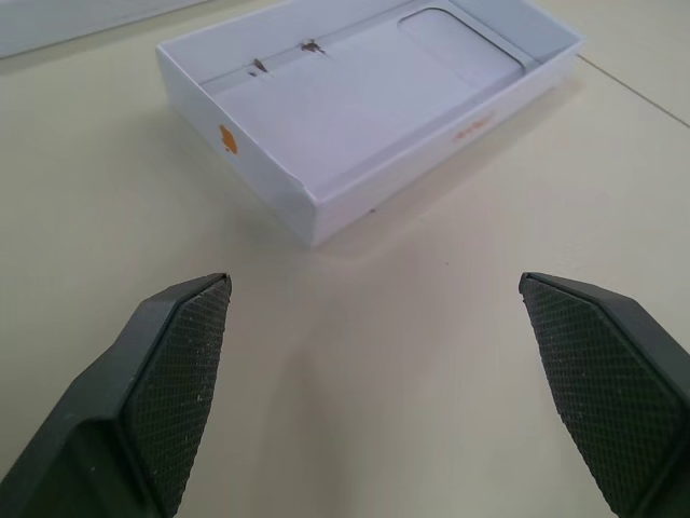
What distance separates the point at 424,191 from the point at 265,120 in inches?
3.05

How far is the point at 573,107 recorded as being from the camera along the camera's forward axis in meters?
0.234

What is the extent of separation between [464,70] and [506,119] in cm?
4.1

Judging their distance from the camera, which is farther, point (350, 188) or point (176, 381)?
point (350, 188)

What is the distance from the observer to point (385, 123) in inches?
7.96

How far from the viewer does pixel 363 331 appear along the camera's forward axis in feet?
0.466

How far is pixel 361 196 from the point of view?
15.8 centimetres

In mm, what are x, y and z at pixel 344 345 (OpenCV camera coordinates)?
(2, 28, 138)

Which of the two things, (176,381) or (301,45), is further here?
(301,45)

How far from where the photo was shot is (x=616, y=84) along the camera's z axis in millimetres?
254

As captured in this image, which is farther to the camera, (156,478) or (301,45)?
(301,45)

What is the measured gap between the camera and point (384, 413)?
0.128 m

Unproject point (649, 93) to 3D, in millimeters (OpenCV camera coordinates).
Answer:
(187, -100, 254)

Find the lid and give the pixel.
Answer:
(367, 97)

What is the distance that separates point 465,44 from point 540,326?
0.695 ft

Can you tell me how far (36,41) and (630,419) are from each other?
0.254 meters

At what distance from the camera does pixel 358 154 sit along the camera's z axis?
189 mm

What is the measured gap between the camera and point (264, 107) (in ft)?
0.640
